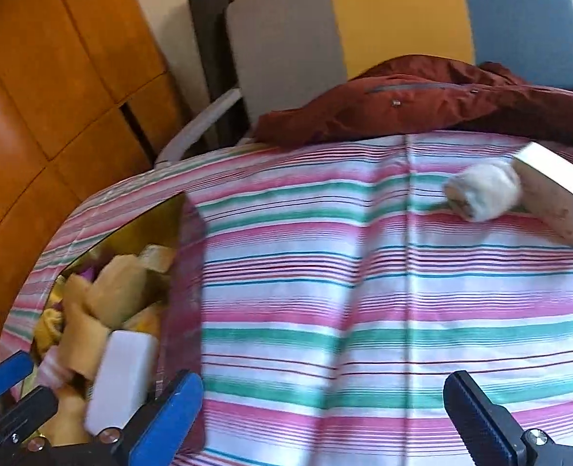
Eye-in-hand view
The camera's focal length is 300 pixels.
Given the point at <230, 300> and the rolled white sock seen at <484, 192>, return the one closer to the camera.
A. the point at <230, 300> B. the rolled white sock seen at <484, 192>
B. the rolled white sock seen at <484, 192>
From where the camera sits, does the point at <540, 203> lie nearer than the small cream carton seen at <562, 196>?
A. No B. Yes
A. No
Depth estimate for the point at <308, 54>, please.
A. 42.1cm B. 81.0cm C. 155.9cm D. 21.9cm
B. 81.0cm
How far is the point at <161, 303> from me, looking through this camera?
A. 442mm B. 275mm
B. 275mm
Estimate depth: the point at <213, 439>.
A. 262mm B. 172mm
B. 172mm
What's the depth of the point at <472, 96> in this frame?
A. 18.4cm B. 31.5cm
B. 31.5cm
